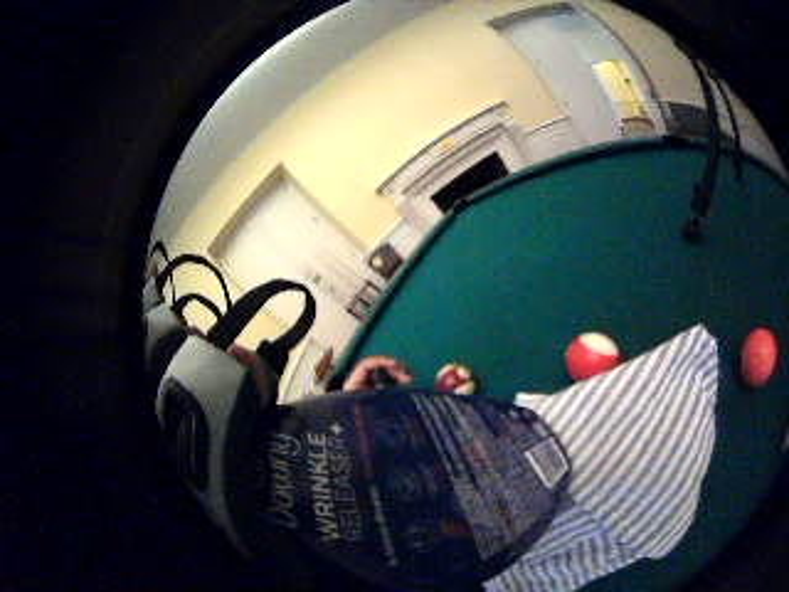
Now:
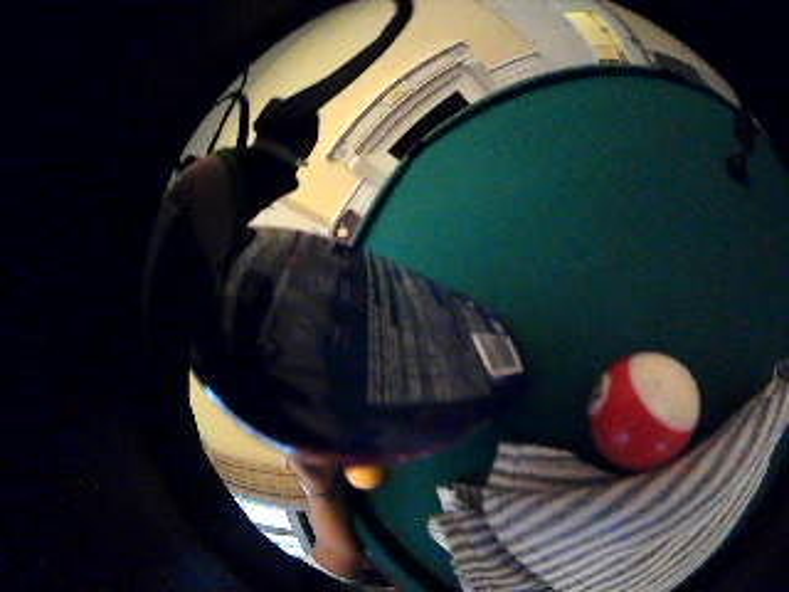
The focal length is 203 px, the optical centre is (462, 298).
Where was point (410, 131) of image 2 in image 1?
[453, 184]
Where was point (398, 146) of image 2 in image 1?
[440, 195]
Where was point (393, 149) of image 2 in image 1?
[435, 196]
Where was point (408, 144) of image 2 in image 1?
[450, 196]
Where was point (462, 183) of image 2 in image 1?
[502, 247]
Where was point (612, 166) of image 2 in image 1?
[605, 247]
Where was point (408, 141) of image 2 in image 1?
[450, 193]
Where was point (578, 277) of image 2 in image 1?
[570, 316]
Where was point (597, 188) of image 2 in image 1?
[591, 263]
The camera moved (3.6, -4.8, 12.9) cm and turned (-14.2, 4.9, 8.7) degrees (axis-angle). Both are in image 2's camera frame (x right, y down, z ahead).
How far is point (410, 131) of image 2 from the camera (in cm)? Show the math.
In image 1: (453, 184)
Lens distortion: too large to triangulate
Estimated depth ≈ 193.5 cm
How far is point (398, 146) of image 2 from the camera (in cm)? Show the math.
In image 1: (440, 195)
Lens distortion: too large to triangulate
Estimated depth ≈ 200.5 cm
